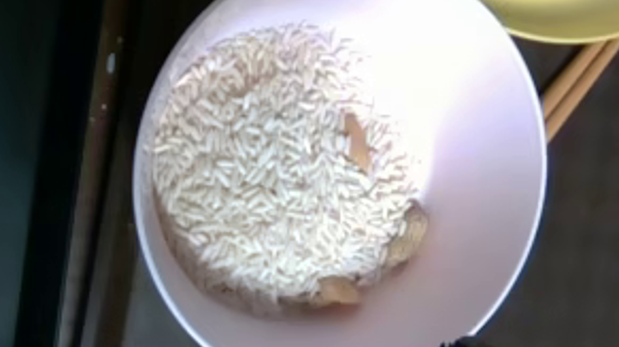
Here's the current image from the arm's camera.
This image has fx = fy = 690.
depth of pixel column 500, row 3 - 250 millimeters.
pixel column 177, row 220 range from camera - 200 millimeters.
pixel column 94, row 182 depth from viewpoint - 207 millimeters.
dist pixel column 307, row 207 to pixel column 279, row 175 - 14 millimeters.
pixel column 598, row 120 camera depth - 279 millimeters.
3D dist pixel column 177, row 220 to pixel column 526, row 322 - 148 millimeters.
